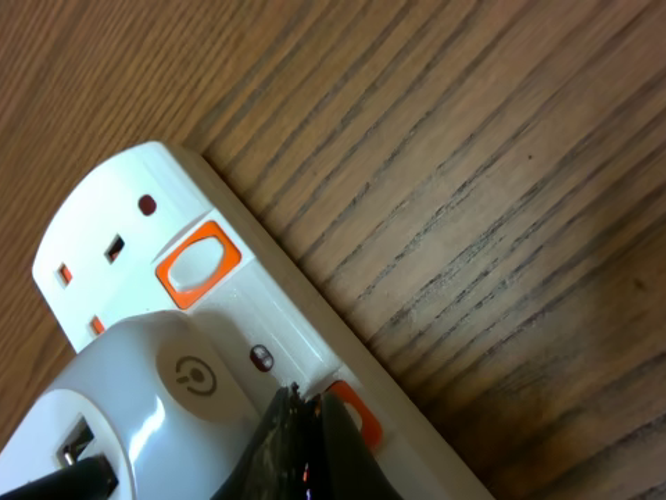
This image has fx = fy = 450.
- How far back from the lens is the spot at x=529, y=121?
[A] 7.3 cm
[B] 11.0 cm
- B
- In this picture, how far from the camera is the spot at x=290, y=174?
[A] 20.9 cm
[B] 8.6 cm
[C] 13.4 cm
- C
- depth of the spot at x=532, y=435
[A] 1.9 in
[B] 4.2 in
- B
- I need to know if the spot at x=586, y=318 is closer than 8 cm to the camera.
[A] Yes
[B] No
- B
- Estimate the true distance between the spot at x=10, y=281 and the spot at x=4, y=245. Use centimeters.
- 1.6 cm
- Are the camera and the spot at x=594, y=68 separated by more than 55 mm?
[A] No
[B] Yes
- B
